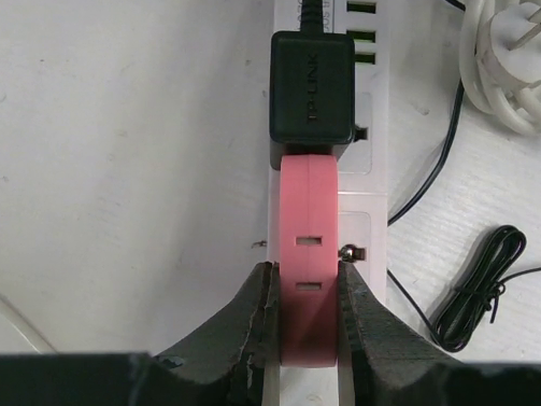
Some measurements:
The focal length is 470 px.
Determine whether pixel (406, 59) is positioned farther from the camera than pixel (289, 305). Yes.
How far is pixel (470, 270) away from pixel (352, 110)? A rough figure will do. The straight-line distance between pixel (470, 270) and pixel (352, 110) is 12 centimeters.
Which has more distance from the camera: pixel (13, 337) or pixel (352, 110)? Of pixel (352, 110) and pixel (13, 337), the one sitting further away is pixel (13, 337).
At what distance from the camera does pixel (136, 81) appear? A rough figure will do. The distance between the lens and pixel (136, 81) is 22 centimeters.
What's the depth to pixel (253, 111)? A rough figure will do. Seen from the camera, pixel (253, 111) lies at a depth of 22 centimeters.
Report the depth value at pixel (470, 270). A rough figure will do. Measured from the camera, pixel (470, 270) is 21 centimeters away.
